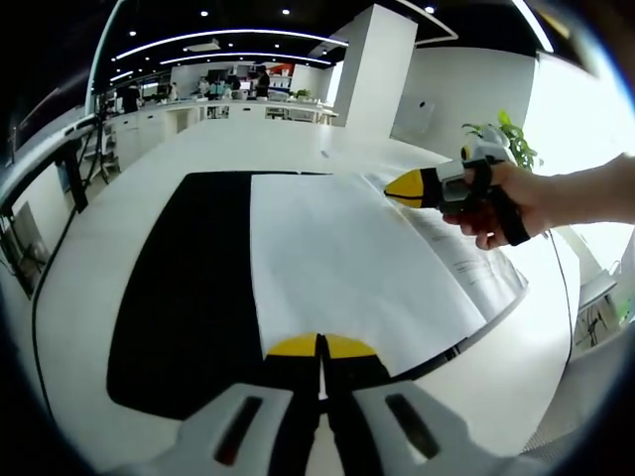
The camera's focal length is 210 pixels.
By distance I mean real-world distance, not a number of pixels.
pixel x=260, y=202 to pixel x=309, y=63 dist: 729 cm
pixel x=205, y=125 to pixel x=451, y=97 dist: 317 cm
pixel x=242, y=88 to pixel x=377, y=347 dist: 512 cm
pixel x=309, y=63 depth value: 497 cm
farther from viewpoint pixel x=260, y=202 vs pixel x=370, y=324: Pixel x=260, y=202
